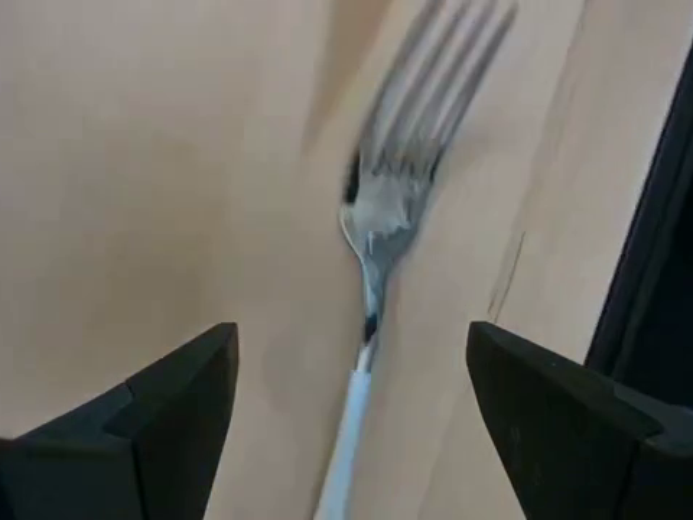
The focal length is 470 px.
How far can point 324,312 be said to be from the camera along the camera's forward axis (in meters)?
0.125

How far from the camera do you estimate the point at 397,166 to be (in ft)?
0.420

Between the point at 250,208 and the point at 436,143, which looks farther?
the point at 436,143

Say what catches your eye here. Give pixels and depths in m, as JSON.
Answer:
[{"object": "fork", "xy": [378, 230], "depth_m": 0.128}]

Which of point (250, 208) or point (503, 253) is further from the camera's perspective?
point (503, 253)

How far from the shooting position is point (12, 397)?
9.5cm

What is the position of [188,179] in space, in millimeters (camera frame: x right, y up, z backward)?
(-36, 18, -105)

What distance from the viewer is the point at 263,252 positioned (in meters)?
0.115

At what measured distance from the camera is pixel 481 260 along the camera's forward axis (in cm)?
14.5

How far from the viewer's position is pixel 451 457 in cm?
15.2

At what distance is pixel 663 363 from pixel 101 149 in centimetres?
21.1

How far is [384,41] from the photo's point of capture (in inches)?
4.76

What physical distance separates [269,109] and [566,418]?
88 millimetres

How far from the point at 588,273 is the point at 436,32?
0.097m

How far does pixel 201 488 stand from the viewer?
8.0 centimetres

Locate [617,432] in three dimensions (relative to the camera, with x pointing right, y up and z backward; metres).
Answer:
(0.036, -0.023, -0.064)

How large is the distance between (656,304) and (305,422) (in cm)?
14.5

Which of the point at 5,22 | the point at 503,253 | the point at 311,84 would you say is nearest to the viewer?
the point at 5,22
